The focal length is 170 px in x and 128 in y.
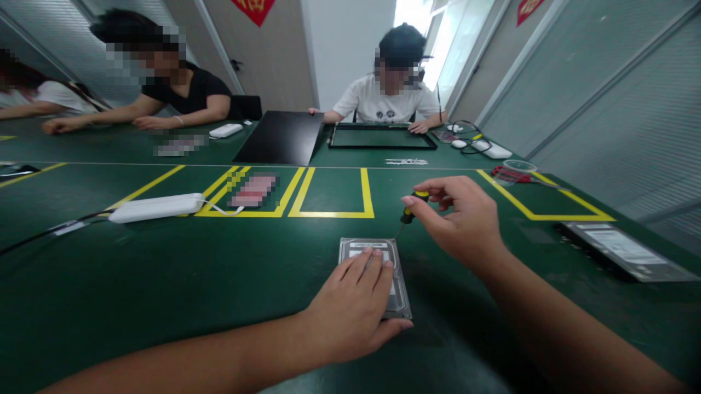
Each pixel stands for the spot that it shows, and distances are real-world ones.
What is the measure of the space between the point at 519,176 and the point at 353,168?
494 millimetres

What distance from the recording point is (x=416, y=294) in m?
0.267

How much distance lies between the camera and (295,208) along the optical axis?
1.361 ft

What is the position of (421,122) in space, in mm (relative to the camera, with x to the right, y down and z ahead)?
(331, -485, 817)

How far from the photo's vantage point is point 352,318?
19.2 cm

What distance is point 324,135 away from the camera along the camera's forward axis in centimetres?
87.4

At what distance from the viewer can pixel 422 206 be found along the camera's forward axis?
0.195m

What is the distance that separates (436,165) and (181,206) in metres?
0.726

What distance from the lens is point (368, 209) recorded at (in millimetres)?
417

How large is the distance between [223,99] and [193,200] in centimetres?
102.6

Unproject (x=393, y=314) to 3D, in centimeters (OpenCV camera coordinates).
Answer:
(5.4, 19.9, 22.4)

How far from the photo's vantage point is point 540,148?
6.014ft

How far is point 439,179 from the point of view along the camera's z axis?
186 millimetres

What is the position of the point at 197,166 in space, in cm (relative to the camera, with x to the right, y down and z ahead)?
(-52.9, -15.1, 58.7)

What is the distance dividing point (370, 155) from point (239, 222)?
513mm

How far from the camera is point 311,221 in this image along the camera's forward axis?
15.25 inches
